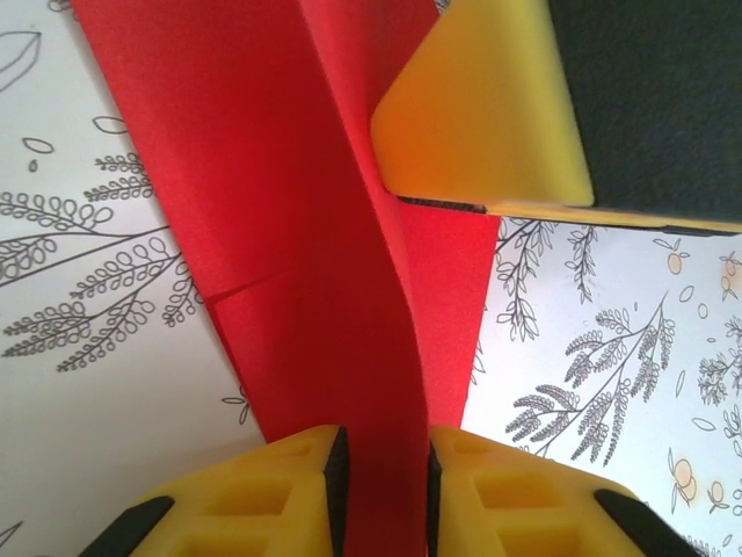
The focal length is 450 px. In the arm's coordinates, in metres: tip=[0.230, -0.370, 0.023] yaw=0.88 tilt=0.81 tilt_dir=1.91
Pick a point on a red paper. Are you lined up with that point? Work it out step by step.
Red paper: at (343, 293)
Spot straight below the gripper: (383, 444)
Offset right in the image ≈ -0.009 m
Offset up in the image ≈ 0.031 m
Image right, in the arm's axes = (cos(yaw), sin(yaw)) = (cos(0.88), sin(0.88)) = (0.637, 0.771)
Image up, in the arm's axes = (-sin(yaw), cos(yaw)) = (-0.771, 0.637)
Move = offset right × image right + offset up × image up = -0.009 × (0.637, 0.771) + 0.031 × (-0.771, 0.637) = (-0.030, 0.013) m
Goal = tip + move = (0.230, -0.370) + (-0.030, 0.013) = (0.200, -0.357) m
Distance to move = √((-0.030)² + 0.013²) = 0.033 m
Lined up (within 0.02 m)? 0.033 ≥ 0.02, so no
